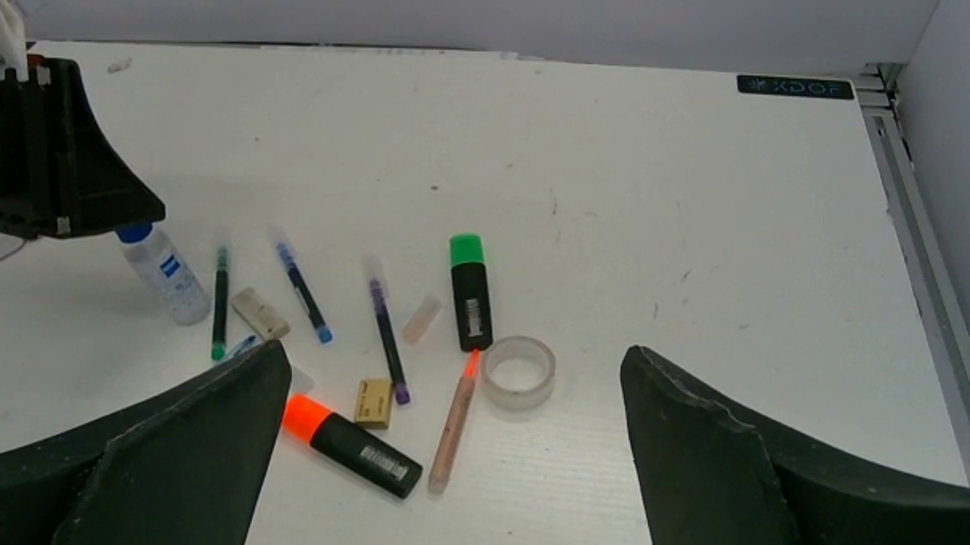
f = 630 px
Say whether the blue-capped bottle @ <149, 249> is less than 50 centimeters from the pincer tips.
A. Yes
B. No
A
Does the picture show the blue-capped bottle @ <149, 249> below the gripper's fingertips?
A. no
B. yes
A
